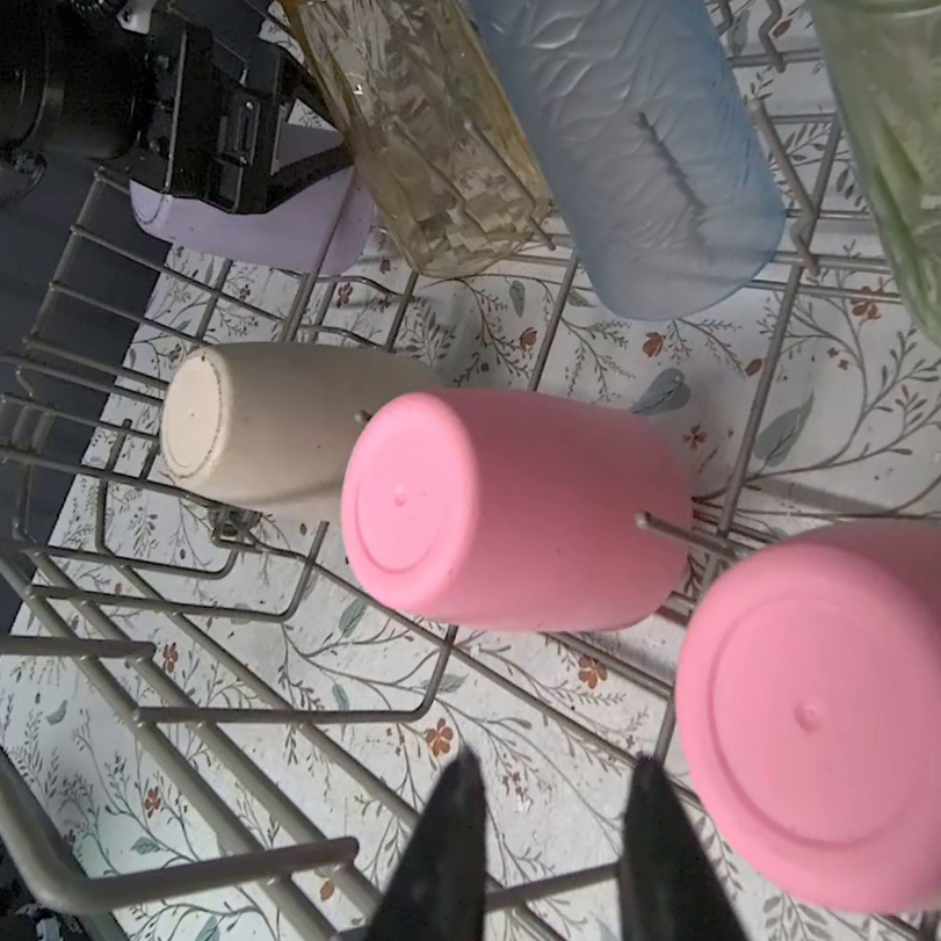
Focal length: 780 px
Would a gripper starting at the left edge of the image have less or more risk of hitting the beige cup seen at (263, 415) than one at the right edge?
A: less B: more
B: more
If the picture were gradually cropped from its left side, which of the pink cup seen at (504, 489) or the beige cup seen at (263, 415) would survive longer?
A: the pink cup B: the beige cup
A: the pink cup
